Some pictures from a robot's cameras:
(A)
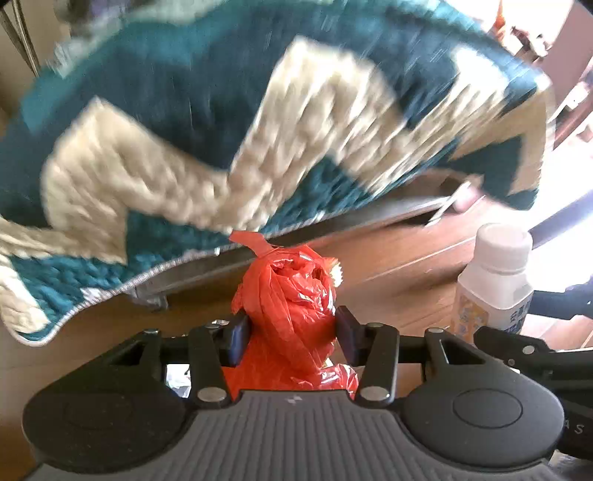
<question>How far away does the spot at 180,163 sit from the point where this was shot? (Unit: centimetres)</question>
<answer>It's 15.0 centimeters away.</answer>
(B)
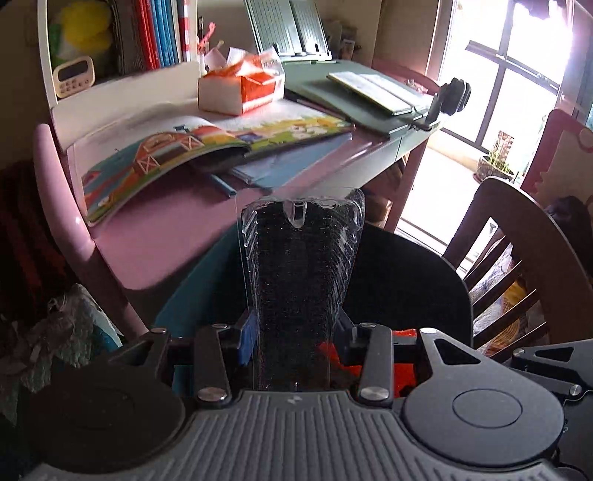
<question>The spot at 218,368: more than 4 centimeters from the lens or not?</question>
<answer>yes</answer>
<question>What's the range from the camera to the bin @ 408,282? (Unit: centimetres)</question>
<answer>26.7 centimeters.</answer>
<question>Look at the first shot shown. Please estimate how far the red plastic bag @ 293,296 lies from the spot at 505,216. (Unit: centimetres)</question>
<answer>65.9 centimeters</answer>
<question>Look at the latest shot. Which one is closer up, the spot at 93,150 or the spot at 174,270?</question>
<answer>Going with the spot at 174,270.</answer>
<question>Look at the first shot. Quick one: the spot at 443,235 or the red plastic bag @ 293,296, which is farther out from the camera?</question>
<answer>The spot at 443,235 is further away.</answer>
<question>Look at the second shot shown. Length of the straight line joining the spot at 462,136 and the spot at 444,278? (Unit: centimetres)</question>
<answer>My estimate is 265.6 centimeters.</answer>
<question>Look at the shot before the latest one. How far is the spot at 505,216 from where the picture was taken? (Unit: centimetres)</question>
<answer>52.7 centimeters or so.</answer>
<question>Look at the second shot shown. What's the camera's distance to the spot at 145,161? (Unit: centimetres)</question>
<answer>I'd estimate 24.3 centimeters.</answer>
